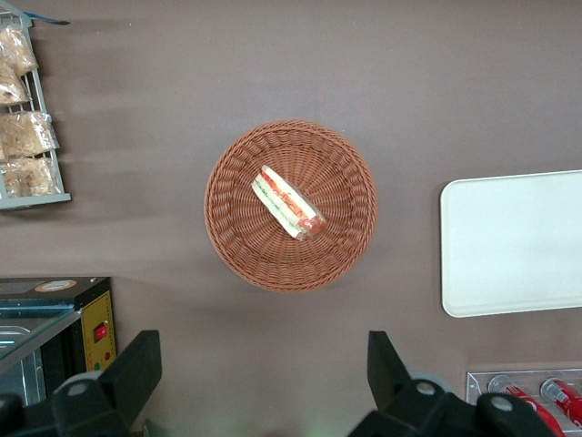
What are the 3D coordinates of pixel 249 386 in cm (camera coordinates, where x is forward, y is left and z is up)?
(67.1, 8.4, -31.1)

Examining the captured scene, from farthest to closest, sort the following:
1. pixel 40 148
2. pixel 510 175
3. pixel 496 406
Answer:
pixel 510 175, pixel 40 148, pixel 496 406

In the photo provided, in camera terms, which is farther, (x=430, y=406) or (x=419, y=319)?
(x=419, y=319)

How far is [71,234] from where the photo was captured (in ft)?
2.04

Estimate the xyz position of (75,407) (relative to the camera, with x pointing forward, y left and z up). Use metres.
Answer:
(0.089, 0.056, -0.047)

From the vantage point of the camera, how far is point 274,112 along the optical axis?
59.8 cm

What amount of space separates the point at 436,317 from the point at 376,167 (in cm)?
30.3

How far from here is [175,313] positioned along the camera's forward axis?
64.9 centimetres

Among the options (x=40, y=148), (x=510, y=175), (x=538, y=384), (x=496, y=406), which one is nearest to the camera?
(x=496, y=406)

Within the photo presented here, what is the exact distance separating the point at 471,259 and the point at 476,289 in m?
0.06

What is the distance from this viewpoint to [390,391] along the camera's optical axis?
0.11 metres

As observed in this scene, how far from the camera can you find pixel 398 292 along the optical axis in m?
0.65

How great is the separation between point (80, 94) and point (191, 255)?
326 mm

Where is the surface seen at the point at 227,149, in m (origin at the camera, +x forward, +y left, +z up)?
(0.547, 0.102, 0.114)

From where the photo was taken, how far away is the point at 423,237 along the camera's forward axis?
2.083 ft

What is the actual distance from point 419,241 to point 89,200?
590 mm

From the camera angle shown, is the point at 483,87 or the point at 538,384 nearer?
the point at 483,87

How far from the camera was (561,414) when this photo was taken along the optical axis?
0.66 m

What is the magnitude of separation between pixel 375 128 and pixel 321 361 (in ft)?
1.43

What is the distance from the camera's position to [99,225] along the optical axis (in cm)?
62.1

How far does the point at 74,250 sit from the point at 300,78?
49.9 cm

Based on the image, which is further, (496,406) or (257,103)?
(257,103)

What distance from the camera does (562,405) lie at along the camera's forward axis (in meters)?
0.63
